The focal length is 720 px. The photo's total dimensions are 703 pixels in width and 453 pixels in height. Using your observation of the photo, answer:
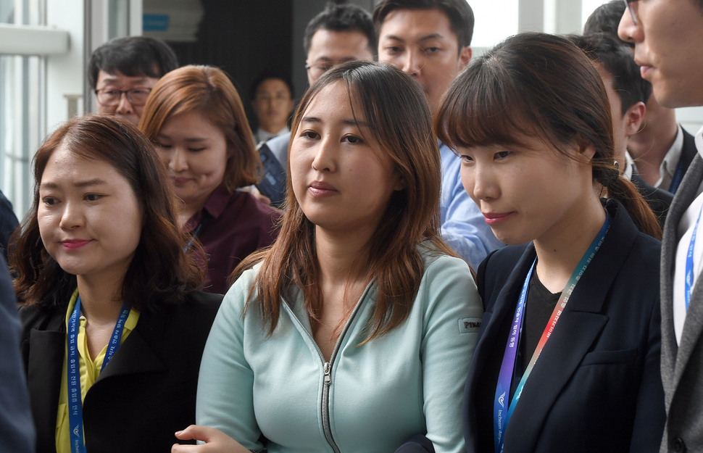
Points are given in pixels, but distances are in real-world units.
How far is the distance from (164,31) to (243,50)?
512 mm

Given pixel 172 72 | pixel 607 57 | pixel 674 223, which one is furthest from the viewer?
pixel 172 72

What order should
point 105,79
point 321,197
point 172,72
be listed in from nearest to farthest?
1. point 321,197
2. point 172,72
3. point 105,79

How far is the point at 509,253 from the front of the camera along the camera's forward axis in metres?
1.69

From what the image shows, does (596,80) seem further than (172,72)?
No

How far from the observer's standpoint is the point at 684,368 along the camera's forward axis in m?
1.12

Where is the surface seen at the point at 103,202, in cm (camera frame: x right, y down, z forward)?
(-64, -6, 185)

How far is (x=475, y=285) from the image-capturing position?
1.68 meters

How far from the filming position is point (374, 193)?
1.71 meters

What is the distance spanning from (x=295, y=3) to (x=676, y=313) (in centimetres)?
381

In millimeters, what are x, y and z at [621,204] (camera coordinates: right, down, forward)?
(561, -47, 1497)

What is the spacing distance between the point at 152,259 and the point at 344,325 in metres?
0.61

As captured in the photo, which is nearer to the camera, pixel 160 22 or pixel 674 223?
pixel 674 223

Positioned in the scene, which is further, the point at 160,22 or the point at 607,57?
the point at 160,22

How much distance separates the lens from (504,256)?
1.69 m

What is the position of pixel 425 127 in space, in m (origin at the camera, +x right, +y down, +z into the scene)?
(0.18, -0.24, 1.79)

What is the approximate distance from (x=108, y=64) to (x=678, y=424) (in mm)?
2871

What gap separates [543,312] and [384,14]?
72.3 inches

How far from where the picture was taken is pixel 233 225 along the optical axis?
2582mm

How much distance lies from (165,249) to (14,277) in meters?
0.55

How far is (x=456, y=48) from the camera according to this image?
2.91 meters

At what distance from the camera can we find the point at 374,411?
155cm

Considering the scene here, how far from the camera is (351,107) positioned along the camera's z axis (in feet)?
5.58
